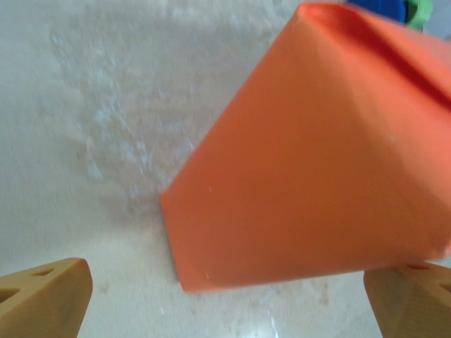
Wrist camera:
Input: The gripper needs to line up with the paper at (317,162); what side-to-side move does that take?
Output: Best guess: 2.6cm right.
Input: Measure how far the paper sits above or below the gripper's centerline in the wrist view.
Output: Estimate: 3.9cm up.
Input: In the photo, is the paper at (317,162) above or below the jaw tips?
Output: In the photo, the paper at (317,162) is above the jaw tips.
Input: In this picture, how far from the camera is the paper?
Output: Around 7.7cm.
